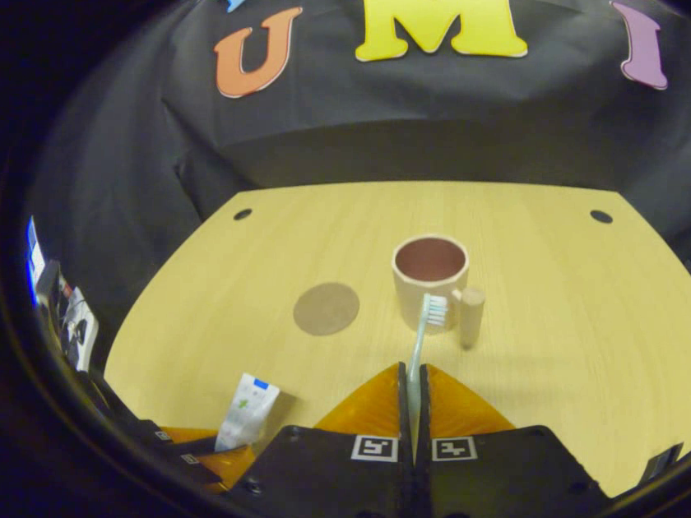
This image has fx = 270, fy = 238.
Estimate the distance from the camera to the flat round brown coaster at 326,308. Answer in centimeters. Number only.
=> 35.3
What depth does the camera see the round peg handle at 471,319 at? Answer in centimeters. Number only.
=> 20.6
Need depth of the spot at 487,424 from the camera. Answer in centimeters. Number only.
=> 7.1
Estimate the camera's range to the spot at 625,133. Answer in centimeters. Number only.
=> 25.0
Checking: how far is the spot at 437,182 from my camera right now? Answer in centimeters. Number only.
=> 57.0
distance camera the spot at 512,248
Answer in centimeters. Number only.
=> 35.3
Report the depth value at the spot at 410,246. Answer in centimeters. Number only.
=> 27.7
